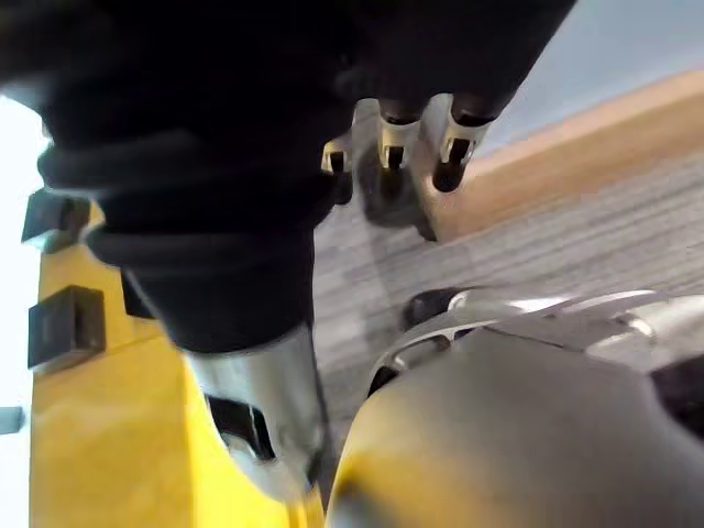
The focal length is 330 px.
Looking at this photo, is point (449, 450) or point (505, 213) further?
point (505, 213)

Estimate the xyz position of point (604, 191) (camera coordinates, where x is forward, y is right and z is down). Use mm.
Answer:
(560, 431, -139)

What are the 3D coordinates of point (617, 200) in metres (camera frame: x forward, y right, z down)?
(0.550, 0.445, -0.123)

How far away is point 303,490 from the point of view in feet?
0.306

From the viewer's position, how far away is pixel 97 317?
20.56 inches

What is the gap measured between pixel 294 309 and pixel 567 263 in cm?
61.8

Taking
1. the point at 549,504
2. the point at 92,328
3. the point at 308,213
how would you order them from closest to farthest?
the point at 308,213 < the point at 549,504 < the point at 92,328

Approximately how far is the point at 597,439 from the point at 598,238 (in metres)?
0.605

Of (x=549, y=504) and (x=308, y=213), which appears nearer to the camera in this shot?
(x=308, y=213)

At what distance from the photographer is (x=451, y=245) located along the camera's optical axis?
616 millimetres

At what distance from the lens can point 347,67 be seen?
4.5 centimetres

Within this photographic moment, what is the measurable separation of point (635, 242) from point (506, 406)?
2.051ft

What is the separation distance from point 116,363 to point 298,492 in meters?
0.547

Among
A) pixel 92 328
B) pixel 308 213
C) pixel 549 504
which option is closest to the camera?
pixel 308 213

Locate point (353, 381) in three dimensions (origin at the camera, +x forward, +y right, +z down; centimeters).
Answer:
(61.3, 1.6, 19.3)

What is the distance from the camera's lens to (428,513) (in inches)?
2.57

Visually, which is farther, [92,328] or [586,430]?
[92,328]

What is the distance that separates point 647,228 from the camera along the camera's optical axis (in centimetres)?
53.2

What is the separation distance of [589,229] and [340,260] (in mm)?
430

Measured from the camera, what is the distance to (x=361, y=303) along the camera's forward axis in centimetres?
64.2

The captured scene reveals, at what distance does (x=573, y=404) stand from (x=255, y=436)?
0.249ft

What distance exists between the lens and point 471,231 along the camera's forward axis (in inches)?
23.56

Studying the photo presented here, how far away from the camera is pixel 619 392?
0.085 meters
